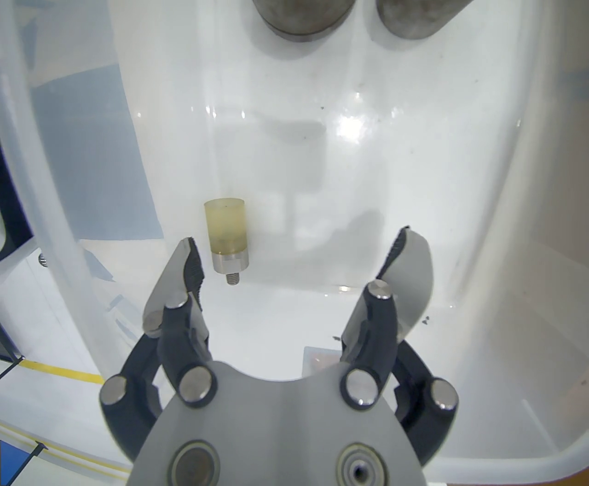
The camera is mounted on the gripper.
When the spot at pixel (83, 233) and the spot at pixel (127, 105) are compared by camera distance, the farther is the spot at pixel (83, 233).
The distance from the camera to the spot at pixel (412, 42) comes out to 9.9 cm.
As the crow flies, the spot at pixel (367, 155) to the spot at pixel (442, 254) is 8.2 cm.
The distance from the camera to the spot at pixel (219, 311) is 18.9 cm.
